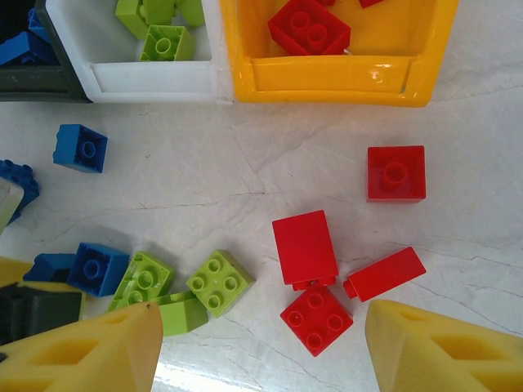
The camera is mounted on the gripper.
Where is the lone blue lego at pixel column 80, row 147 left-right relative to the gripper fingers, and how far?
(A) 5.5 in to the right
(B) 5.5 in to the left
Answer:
(B)
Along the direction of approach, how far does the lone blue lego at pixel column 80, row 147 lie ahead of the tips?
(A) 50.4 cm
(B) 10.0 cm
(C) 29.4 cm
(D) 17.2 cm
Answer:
(D)
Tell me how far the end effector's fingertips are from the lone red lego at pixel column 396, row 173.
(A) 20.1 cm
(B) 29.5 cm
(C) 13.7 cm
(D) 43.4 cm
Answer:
(C)
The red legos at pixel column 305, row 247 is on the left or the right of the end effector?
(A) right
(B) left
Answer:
(A)
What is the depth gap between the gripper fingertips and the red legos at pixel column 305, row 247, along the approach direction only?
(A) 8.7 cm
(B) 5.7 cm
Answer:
(A)
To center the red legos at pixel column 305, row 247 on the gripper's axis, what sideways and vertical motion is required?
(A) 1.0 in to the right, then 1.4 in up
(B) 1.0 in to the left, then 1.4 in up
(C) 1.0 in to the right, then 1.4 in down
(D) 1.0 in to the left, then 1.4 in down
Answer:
(C)
